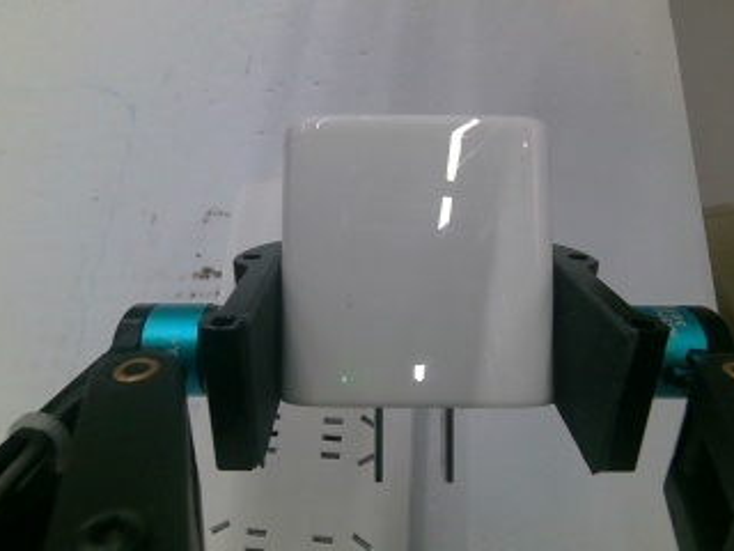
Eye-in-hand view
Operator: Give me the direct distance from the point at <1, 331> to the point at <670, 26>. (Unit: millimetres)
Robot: about 392mm
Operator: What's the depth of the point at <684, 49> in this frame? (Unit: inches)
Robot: about 40.2in
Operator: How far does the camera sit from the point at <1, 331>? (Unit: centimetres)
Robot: about 25.4cm
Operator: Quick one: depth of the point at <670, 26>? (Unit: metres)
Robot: about 0.271m
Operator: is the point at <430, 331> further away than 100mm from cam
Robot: no
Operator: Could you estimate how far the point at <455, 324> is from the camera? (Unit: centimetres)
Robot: about 7.5cm
